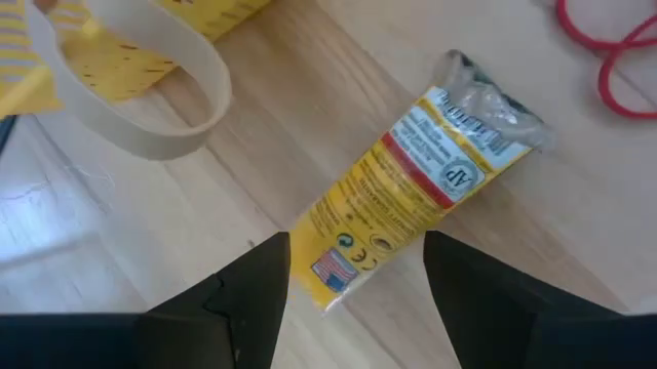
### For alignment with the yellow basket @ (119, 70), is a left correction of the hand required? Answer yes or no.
Yes

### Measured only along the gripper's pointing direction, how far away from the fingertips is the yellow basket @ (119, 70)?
About 3.5 centimeters

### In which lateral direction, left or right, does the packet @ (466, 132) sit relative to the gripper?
Right

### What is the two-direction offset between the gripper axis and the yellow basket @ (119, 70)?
Left: 9.0 centimeters, up: 5.5 centimeters

